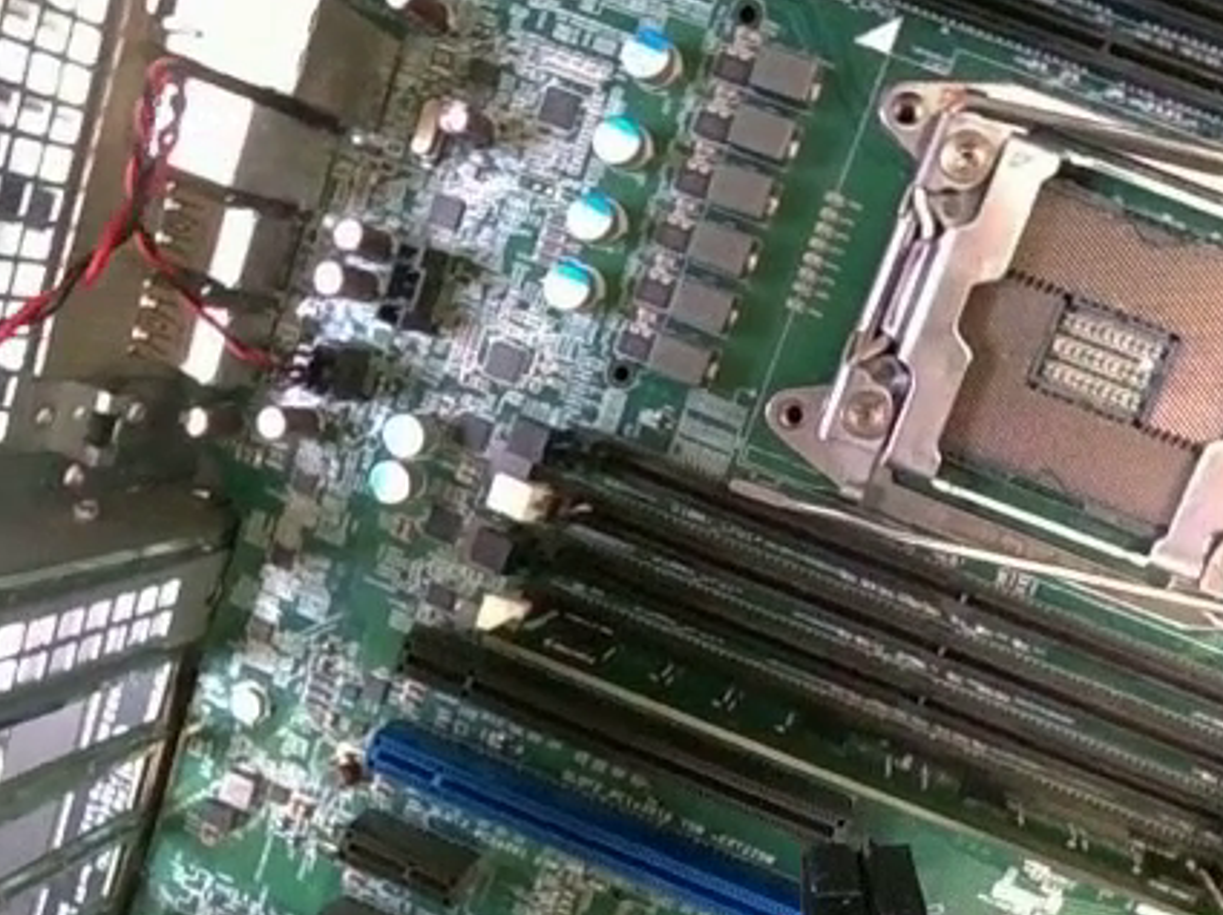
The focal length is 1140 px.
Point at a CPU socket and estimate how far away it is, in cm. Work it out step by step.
Pixel: (1117, 335)
Edges: (1025, 561), (1155, 134)
Apparent size = √((1155 − 1025)² + (561 − 134)²) = 446 px
Real size ≈ 7.5 cm
Distance from the camera = focal length × real size / apparent size = 1140 × 7.5 / 446 = 19.2 cm
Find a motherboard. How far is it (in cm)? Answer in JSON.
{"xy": [959, 369], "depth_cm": 19.1}
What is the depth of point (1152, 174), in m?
0.188
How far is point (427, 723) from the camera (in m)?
0.224
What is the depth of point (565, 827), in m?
0.212
